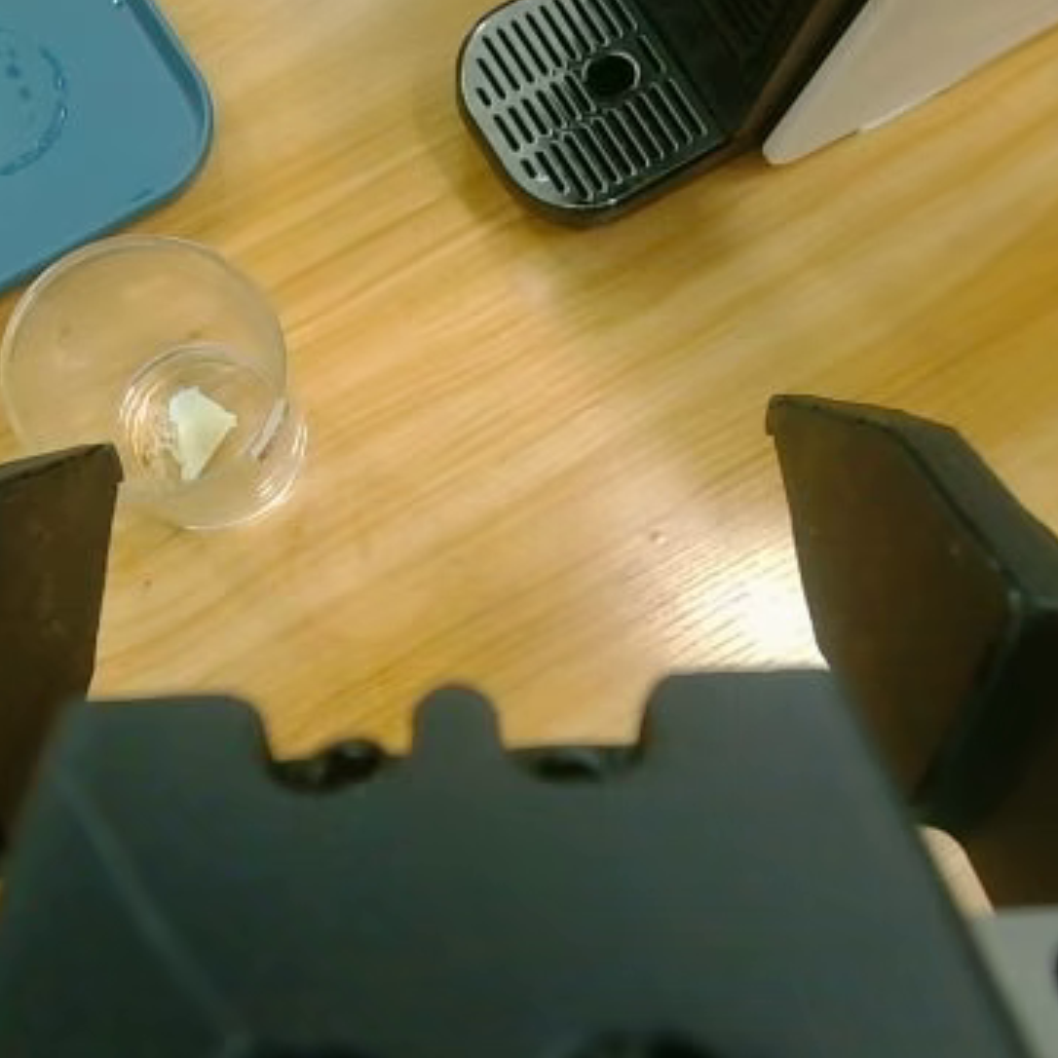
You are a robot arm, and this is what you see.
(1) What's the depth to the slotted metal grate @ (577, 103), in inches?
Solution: It's roughly 12 inches from the lens.
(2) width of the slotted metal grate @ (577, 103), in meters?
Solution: Looks like 0.07 meters.
